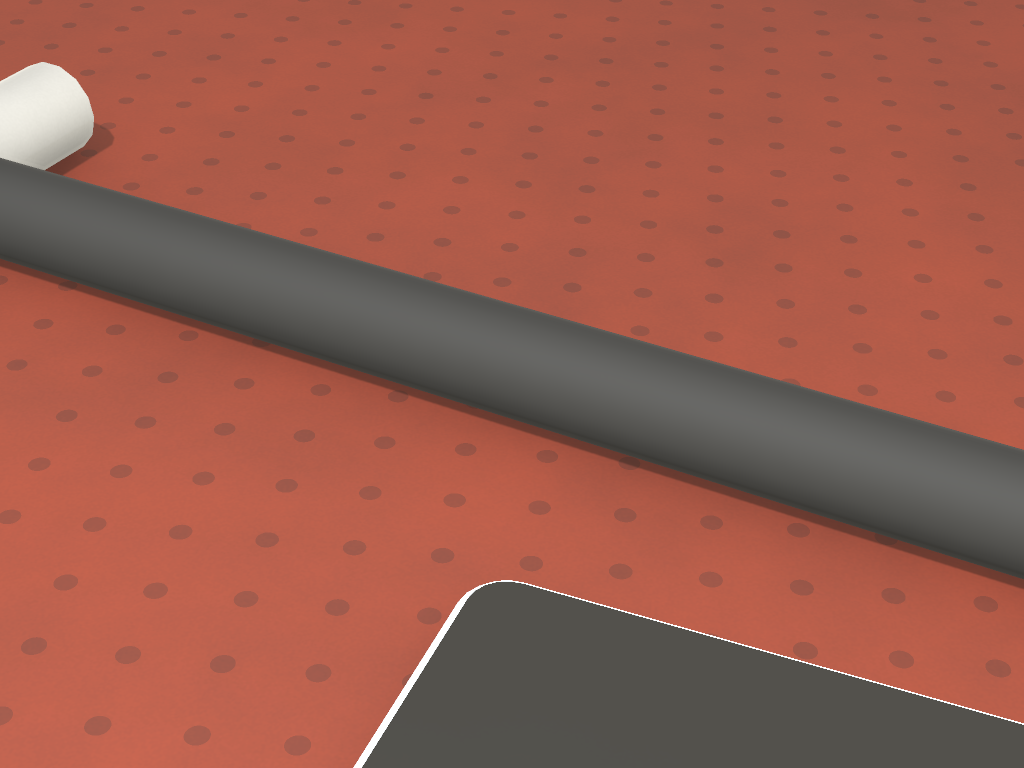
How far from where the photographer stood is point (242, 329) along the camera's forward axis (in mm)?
391

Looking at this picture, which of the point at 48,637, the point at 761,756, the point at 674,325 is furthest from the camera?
the point at 674,325

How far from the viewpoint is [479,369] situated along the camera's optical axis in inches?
14.25

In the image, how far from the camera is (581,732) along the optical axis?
286 millimetres

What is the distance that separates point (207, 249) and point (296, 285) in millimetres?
26

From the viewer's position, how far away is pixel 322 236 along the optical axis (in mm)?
443

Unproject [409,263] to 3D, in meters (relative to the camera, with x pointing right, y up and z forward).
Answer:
(-0.027, 0.032, 0.433)

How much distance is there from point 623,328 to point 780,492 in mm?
82

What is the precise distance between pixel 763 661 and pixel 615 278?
0.15m

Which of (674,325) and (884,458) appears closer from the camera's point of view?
(884,458)

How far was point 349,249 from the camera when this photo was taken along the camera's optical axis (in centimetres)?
43.8

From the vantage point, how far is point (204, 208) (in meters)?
0.46

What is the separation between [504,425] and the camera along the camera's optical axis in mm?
374

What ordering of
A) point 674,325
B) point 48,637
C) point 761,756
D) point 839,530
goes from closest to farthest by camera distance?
point 761,756, point 48,637, point 839,530, point 674,325

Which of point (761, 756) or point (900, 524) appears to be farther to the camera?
point (900, 524)

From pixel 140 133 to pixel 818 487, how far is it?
0.25m

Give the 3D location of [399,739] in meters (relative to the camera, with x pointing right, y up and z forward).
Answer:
(-0.019, -0.061, 0.284)

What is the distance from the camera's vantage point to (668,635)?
0.31 metres

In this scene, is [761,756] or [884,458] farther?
[884,458]

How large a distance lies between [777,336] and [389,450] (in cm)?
10.6

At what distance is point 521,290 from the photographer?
1.388 ft

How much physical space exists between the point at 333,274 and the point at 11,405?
7.9 centimetres

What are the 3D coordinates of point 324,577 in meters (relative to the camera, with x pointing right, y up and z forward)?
(-0.038, -0.039, 0.330)
